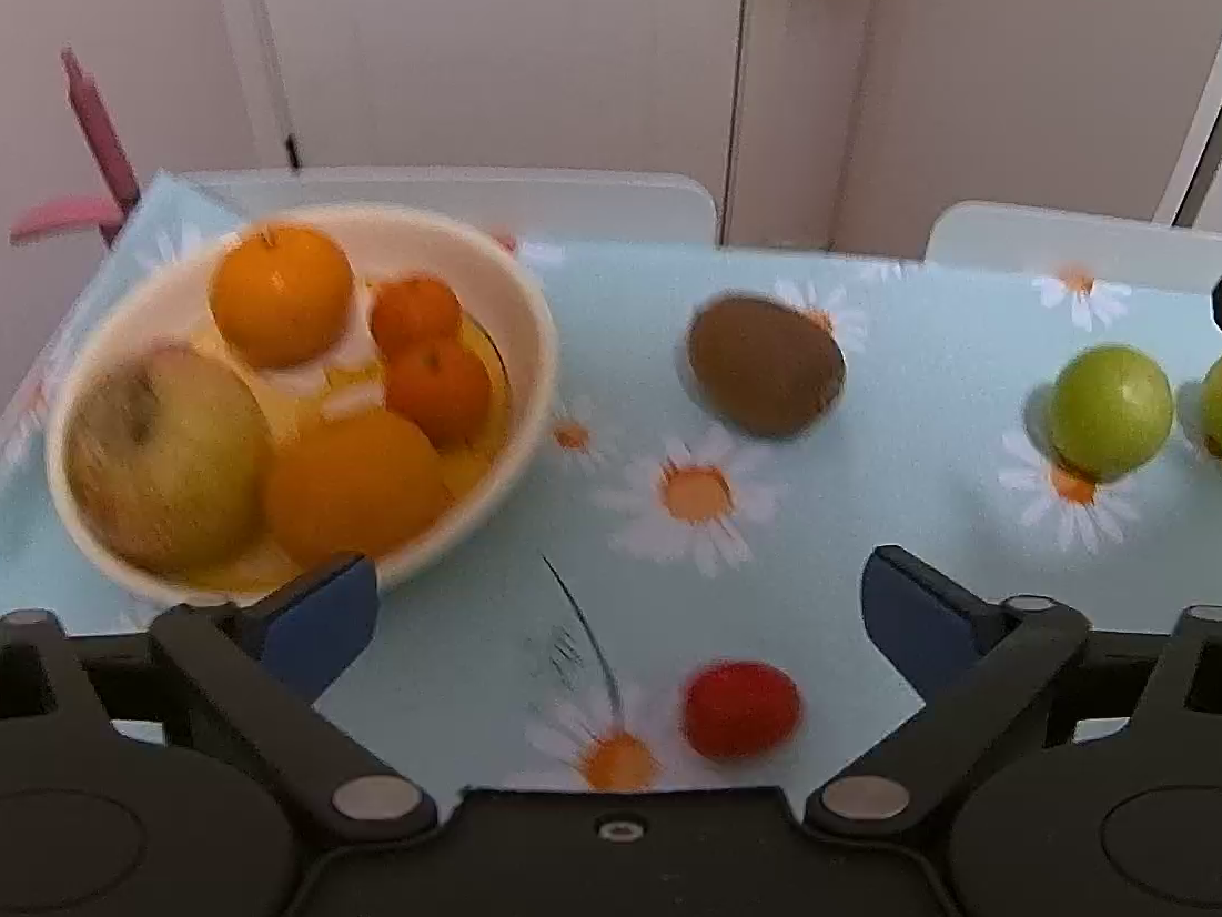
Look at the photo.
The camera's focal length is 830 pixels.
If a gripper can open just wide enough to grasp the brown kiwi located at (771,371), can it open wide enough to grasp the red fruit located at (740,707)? yes
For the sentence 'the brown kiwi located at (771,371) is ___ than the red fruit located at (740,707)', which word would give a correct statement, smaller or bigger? bigger
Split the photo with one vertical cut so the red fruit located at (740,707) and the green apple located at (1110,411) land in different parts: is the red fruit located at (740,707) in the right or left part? left
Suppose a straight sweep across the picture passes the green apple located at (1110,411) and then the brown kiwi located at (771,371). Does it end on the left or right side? left
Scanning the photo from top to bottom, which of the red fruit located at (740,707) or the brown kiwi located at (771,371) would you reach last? the red fruit
